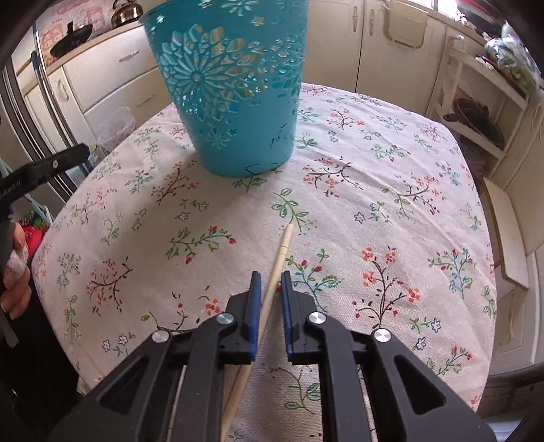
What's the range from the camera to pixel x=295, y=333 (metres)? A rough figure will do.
0.07 metres

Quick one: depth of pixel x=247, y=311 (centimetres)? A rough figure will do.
8 centimetres

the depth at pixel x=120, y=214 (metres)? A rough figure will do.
0.17 metres

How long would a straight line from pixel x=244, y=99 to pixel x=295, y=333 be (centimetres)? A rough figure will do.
14 centimetres

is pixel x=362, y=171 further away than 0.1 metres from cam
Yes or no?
yes

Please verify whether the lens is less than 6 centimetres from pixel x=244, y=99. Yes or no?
no

